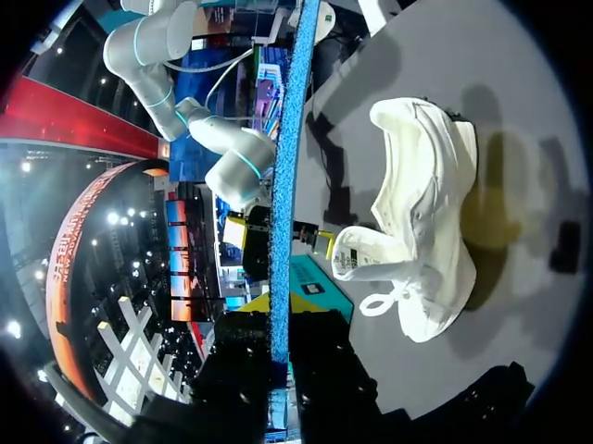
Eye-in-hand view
Q1. How do the shoe at [422, 240] and the spot at [329, 140] compare, which is closer to the camera? Reply in plain English.
A1. Should be the shoe at [422, 240].

Q2. How do the insole at [283, 176] and the spot at [266, 235] compare, which is closer to the camera? Reply in plain English.
A2. Should be the insole at [283, 176].

Q3. How do the spot at [232, 283] and the spot at [276, 367] compare, which is closer to the camera? Reply in plain English.
A3. Should be the spot at [276, 367].

Q4. How do the spot at [165, 295] and the spot at [181, 159] compare, which is closer to the camera? Reply in plain English.
A4. Should be the spot at [181, 159].

Q5. need distance the insole at [283, 176] to the shoe at [422, 240]
Reply in plain English.
A5. Looks like 5.6 inches.

Q6. How far into the scene is the spot at [201, 238], counting from the camera? Reply in plain English.
A6. Close to 250.5 inches.

